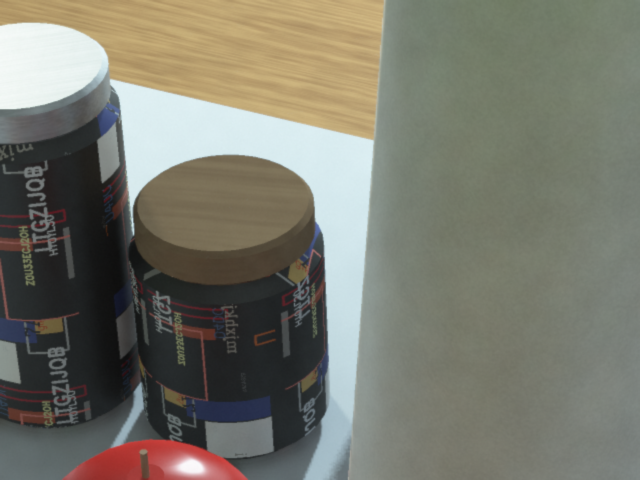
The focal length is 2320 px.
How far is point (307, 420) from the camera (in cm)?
87.2
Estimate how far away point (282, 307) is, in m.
0.834
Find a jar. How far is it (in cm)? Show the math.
Position in the image: (230, 305)
Endpoints: (218, 155), (243, 458)
Size in pixels = √((243 − 218)² + (458 − 155)²) = 304 px
Real size ≈ 11.4 cm
Depth = focal length × real size ÷ size in pixels = 2320 × 11.4 ÷ 304 = 87.0 cm
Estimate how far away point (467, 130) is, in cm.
46.1
